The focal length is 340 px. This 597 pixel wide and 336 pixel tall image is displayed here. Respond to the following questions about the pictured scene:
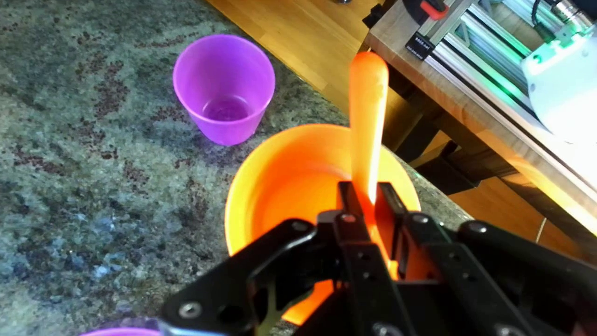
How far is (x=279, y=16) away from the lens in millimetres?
1456

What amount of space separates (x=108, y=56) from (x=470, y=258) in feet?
1.201

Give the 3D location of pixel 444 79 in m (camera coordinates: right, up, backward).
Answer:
(0.225, 0.141, -0.536)

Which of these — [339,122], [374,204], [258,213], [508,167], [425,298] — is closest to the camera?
[425,298]

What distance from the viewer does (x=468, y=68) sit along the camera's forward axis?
20.27 inches

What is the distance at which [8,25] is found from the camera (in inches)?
12.93

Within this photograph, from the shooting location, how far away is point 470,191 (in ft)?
4.582

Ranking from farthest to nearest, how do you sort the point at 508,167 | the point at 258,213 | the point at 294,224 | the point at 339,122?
the point at 508,167, the point at 339,122, the point at 258,213, the point at 294,224

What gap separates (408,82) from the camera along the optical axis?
1.884 ft

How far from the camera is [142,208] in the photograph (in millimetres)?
308

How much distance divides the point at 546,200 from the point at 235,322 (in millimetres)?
645

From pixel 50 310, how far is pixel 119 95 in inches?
7.68

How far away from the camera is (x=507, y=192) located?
1423 millimetres

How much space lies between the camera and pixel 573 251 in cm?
140.6

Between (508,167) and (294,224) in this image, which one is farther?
(508,167)

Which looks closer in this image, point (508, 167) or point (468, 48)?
point (468, 48)

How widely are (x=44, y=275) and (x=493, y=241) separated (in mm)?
328

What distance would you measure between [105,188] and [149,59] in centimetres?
13.5

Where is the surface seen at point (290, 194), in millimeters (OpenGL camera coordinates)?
(-8, -18, -240)

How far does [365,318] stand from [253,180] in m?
0.149

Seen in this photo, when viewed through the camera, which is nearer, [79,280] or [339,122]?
[79,280]

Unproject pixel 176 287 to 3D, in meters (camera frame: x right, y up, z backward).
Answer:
(-0.108, -0.102, -0.297)

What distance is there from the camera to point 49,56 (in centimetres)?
32.8
